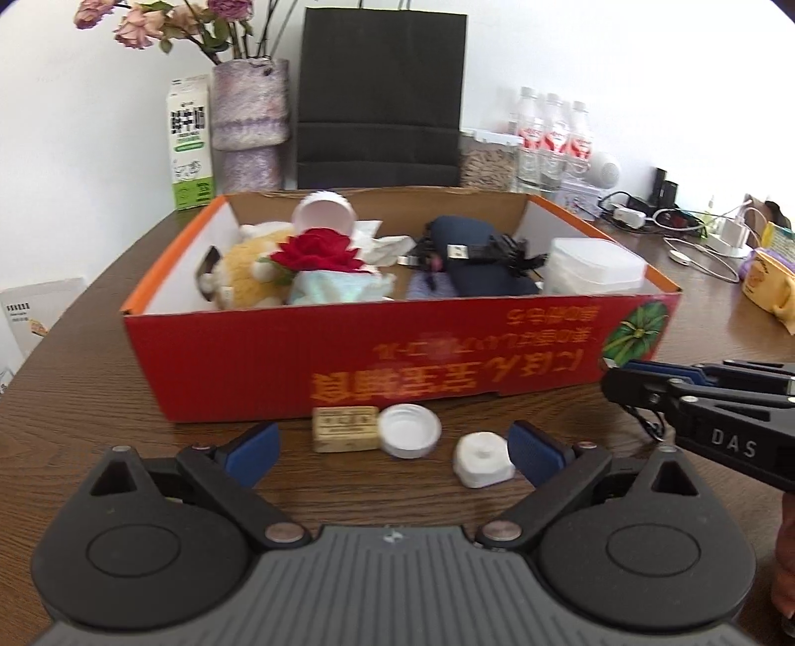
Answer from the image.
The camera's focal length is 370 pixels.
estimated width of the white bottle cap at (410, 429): 3.0 centimeters
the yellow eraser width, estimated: 3.1 centimeters
